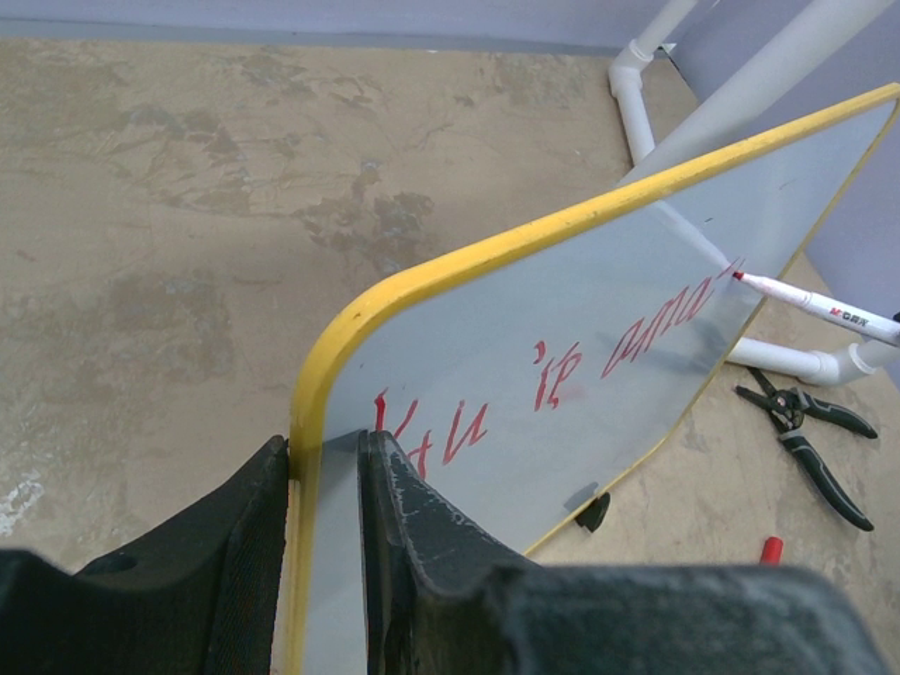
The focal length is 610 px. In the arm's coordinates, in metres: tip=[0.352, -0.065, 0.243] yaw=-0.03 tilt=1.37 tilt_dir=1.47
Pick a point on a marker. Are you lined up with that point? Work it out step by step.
Marker: pixel (875, 326)
Spot straight below the gripper: (333, 441)
Offset right in the image ~ 0.252 m
Offset up in the image ~ 0.088 m
Image right, in the arm's axes = (cos(yaw), sin(yaw)) = (cos(-0.03), sin(-0.03)) = (1.000, -0.030)
Image up, in the arm's axes = (-sin(yaw), cos(yaw)) = (0.030, 1.000)
Move = offset right * image right + offset up * image up = 0.252 * (1.000, -0.030) + 0.088 * (0.030, 1.000) = (0.255, 0.080) m
Goal = tip + move = (0.352, -0.065) + (0.255, 0.080) = (0.607, 0.015) m
Distance to move = sqrt(0.255**2 + 0.080**2) = 0.267 m
Lined up (within 0.02 m)? 0.267 >= 0.02, so no
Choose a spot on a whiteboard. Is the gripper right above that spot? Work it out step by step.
Whiteboard: pixel (532, 352)
Spot straight below the gripper: (333, 441)
Offset right in the image ~ 0.064 m
Offset up in the image ~ 0.039 m
Image right, in the arm's axes = (cos(yaw), sin(yaw)) = (cos(-0.03), sin(-0.03)) = (1.000, -0.030)
Image up, in the arm's axes = (-sin(yaw), cos(yaw)) = (0.030, 1.000)
Move = offset right * image right + offset up * image up = 0.064 * (1.000, -0.030) + 0.039 * (0.030, 1.000) = (0.065, 0.037) m
Goal = tip + move = (0.352, -0.065) + (0.065, 0.037) = (0.417, -0.028) m
Distance to move = sqrt(0.065**2 + 0.037**2) = 0.075 m
Lined up (within 0.02 m)? 0.075 >= 0.02, so no
